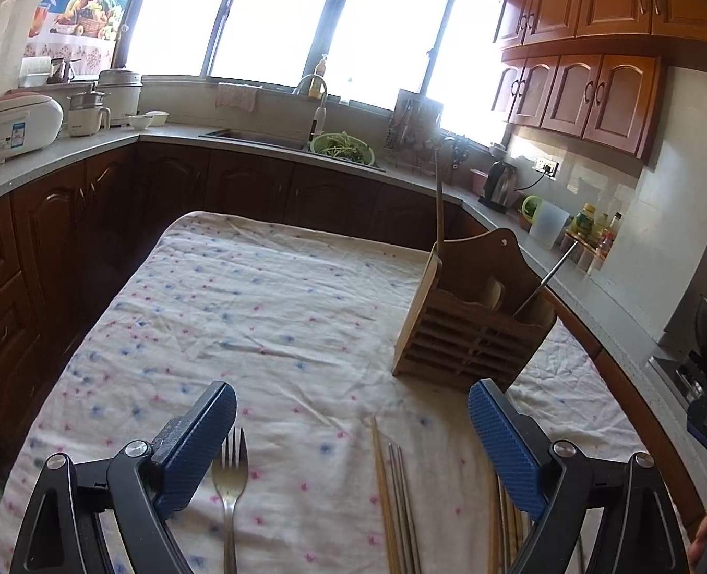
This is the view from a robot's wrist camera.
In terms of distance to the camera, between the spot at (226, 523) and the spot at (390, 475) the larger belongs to the spot at (390, 475).
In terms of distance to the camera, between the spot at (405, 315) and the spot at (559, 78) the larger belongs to the spot at (559, 78).
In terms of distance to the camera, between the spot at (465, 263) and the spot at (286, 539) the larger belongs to the spot at (465, 263).
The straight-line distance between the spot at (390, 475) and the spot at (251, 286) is 29.9 cm.
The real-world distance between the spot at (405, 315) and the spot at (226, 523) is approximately 36.7 cm.
